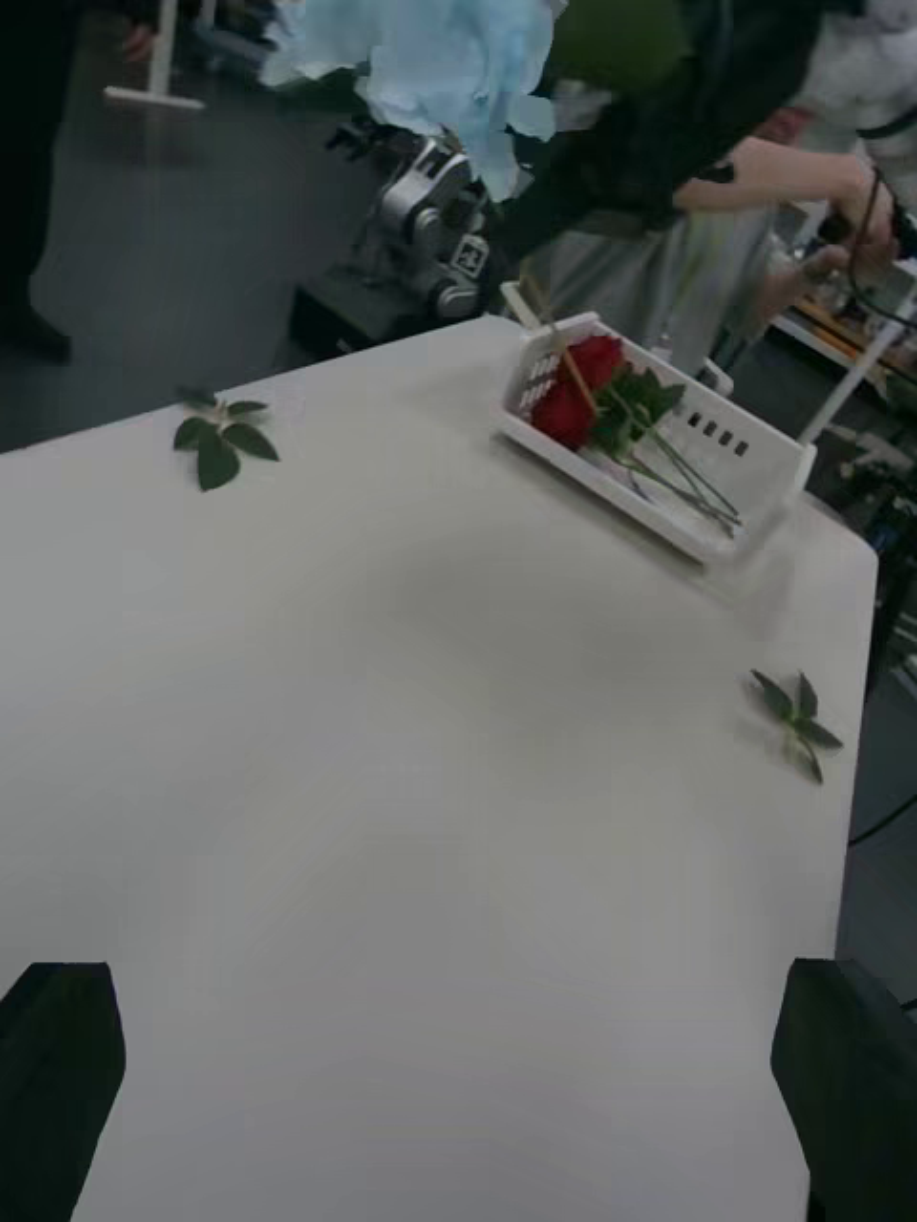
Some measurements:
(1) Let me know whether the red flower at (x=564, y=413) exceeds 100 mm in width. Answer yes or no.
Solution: No
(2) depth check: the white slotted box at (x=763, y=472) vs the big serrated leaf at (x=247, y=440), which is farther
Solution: The white slotted box is the more distant one.
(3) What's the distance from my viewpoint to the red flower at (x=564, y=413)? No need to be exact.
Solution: It's roughly 91 cm from the lens.
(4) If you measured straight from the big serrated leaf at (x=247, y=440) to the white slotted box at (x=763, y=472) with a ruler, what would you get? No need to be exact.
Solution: About 69 cm apart.
